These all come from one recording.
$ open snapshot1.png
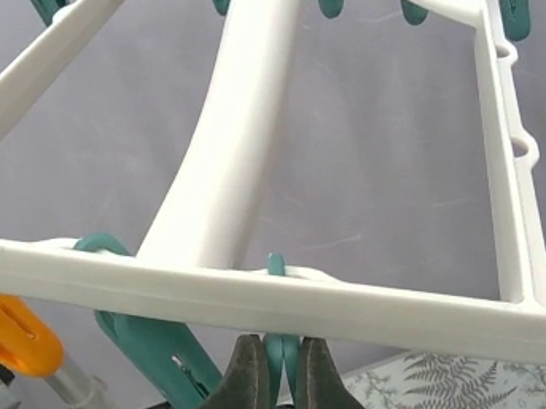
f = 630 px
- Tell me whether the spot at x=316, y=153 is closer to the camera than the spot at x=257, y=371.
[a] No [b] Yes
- [a] No
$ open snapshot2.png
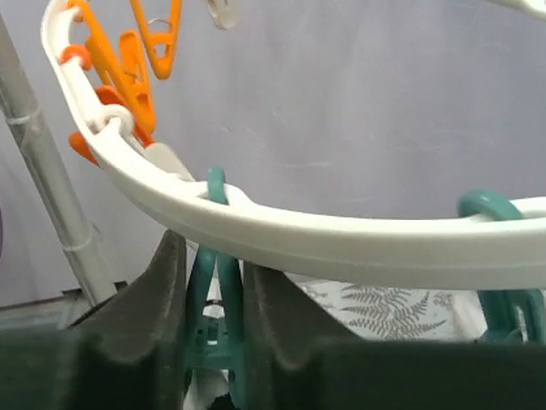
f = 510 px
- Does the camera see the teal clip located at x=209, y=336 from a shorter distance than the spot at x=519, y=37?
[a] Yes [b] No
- [a] Yes
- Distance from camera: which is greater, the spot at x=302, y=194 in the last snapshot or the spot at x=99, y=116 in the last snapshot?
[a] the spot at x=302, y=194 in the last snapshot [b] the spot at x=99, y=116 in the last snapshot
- [a] the spot at x=302, y=194 in the last snapshot
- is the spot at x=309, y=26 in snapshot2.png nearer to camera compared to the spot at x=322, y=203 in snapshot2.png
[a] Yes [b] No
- [a] Yes
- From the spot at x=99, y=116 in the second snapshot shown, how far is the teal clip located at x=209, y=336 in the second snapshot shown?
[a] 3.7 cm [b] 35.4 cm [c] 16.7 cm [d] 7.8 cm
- [d] 7.8 cm
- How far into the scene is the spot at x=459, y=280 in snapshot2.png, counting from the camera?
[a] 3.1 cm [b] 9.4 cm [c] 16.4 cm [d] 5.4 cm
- [b] 9.4 cm
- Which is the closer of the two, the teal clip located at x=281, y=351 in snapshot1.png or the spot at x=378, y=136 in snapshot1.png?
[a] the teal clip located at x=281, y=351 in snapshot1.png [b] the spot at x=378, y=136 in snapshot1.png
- [a] the teal clip located at x=281, y=351 in snapshot1.png
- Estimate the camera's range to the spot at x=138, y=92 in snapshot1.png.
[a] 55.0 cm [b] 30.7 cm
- [a] 55.0 cm
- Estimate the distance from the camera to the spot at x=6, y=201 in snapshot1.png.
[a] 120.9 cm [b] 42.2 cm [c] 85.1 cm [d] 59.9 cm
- [d] 59.9 cm
